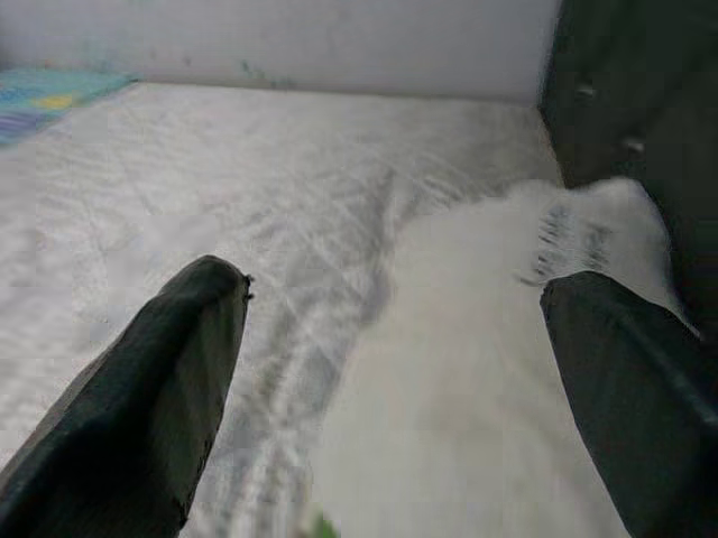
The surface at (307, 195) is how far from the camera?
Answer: ~32.9 in
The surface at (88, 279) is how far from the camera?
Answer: ~25.6 in
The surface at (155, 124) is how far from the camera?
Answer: ~43.9 in
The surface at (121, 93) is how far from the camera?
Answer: ~51.3 in
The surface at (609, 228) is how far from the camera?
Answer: ~17.5 in
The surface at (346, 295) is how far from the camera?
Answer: ~24.7 in
